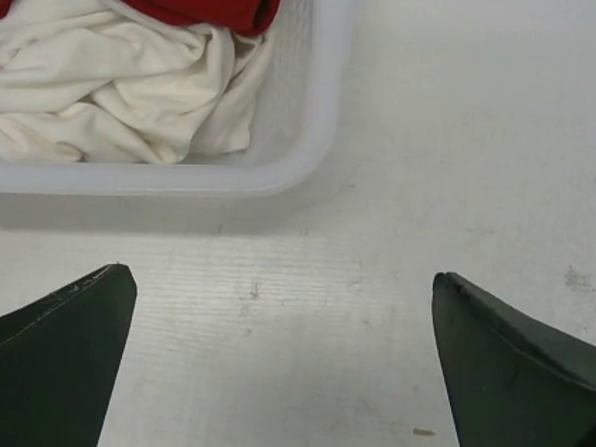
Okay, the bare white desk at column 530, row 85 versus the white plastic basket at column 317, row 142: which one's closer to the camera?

the white plastic basket

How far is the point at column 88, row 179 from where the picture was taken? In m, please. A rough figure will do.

0.24 meters

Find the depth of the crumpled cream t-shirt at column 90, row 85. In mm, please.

274 millimeters

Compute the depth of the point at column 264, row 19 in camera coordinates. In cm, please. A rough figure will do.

30 centimeters

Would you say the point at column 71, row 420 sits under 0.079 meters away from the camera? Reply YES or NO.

NO

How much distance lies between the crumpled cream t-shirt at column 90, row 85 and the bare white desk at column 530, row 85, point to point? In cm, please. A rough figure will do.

27 centimeters

